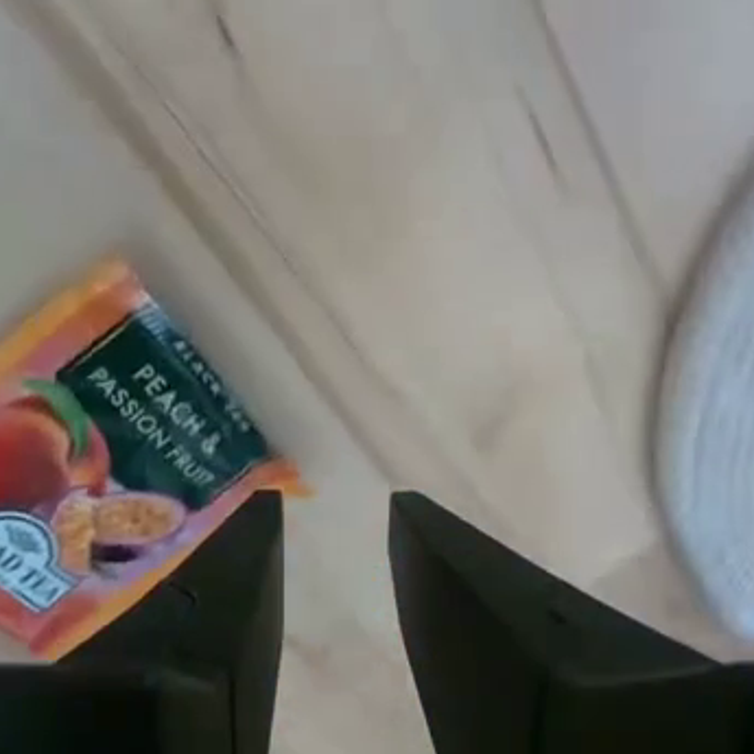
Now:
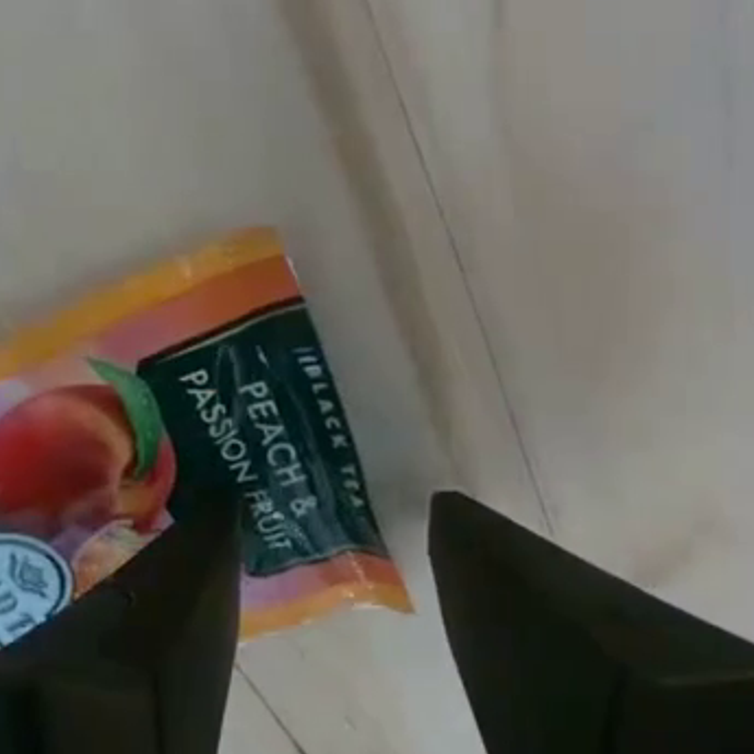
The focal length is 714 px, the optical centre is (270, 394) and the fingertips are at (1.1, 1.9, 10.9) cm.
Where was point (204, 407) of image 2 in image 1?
[111, 394]
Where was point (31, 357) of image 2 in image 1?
out of view
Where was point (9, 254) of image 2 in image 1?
out of view
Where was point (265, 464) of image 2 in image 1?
[172, 425]
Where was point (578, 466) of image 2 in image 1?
[405, 359]
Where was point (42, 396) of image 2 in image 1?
out of view
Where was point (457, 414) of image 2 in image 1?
[308, 349]
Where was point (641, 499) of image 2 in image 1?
[460, 371]
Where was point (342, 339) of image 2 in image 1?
[196, 309]
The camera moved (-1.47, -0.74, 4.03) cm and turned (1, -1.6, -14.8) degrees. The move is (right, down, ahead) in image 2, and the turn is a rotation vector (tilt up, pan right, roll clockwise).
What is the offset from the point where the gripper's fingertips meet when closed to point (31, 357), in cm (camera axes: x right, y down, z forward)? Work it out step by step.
Same point in image 1: out of view, so can't triangulate
Depth ≈ 9.8 cm
Right of the camera = (x - centre x) * depth / focal length = (31 - 270) * 9.8 / 714 = -3.3 cm
Down from the camera = (y - centre y) * depth / focal length = (357 - 394) * 9.8 / 714 = -0.5 cm
Offset = (right, down, depth) - fingertips = (-3.3, -0.5, 9.8) - (1.1, 1.9, 10.9) = (-4.4, -2.4, -1.1) cm
Between the fingers? no
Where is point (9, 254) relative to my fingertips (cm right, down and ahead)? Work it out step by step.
Same point in image 1: out of view, so can't triangulate
Depth ≈ 9.3 cm
Right of the camera = (x - centre x) * depth / focal length = (9 - 270) * 9.3 / 714 = -3.4 cm
Down from the camera = (y - centre y) * depth / focal length = (254 - 394) * 9.3 / 714 = -1.8 cm
Offset = (right, down, depth) - fingertips = (-3.4, -1.8, 9.3) - (1.1, 1.9, 10.9) = (-4.5, -3.7, -1.6) cm
Between the fingers? no
